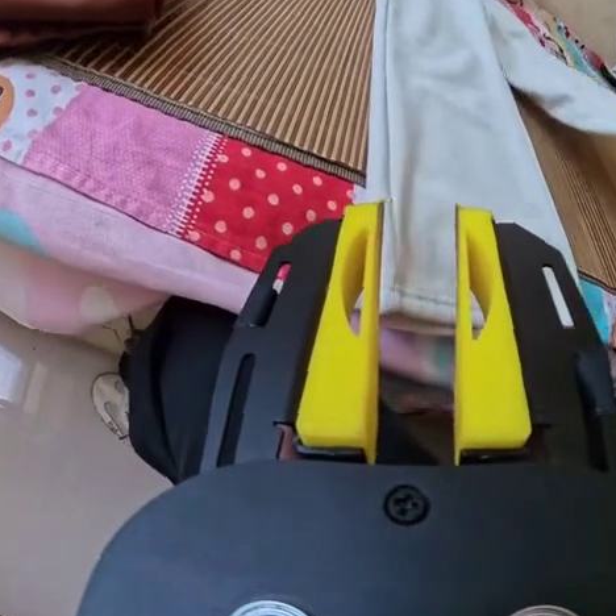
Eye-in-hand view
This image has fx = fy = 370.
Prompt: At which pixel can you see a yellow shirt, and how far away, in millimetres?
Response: Not in frame

Prompt: Taking depth into account, what's the distance between point [282, 4] and the white pants at [438, 124] in millimetres?
Response: 282

Prompt: What's the distance from my viewpoint to the bed at [223, 26] in millimetres?
Response: 344

